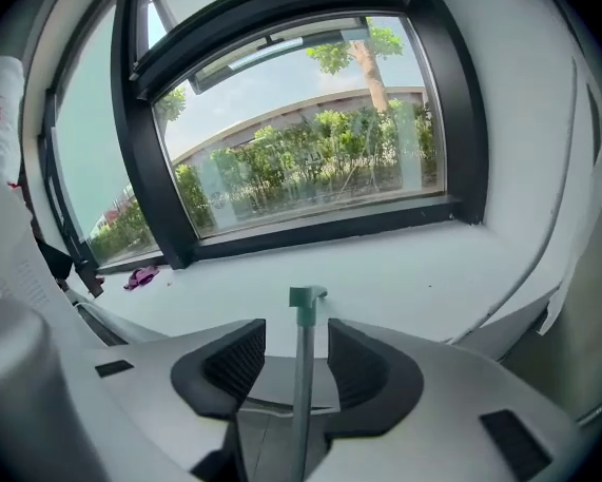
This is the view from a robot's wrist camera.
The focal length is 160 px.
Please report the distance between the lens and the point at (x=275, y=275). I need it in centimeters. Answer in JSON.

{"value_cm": 33.6}

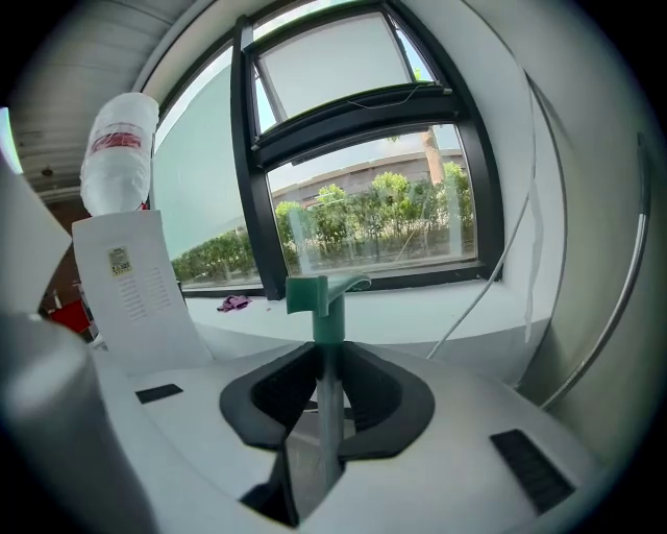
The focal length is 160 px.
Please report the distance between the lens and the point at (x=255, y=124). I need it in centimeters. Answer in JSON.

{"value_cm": 56.1}

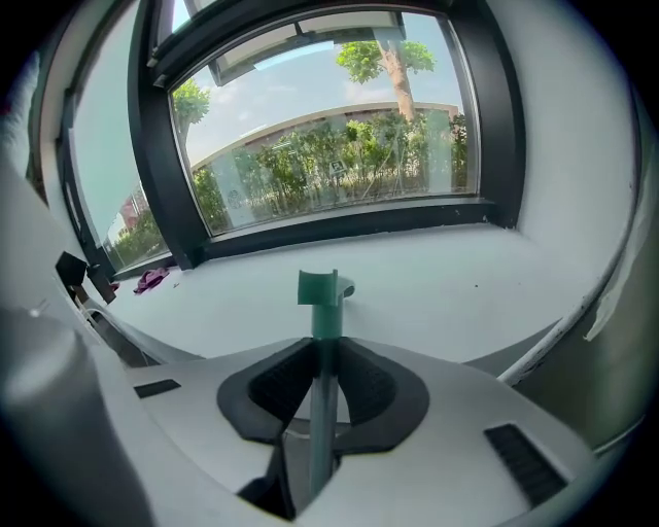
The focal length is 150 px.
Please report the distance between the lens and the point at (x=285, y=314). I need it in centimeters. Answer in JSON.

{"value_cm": 19.7}

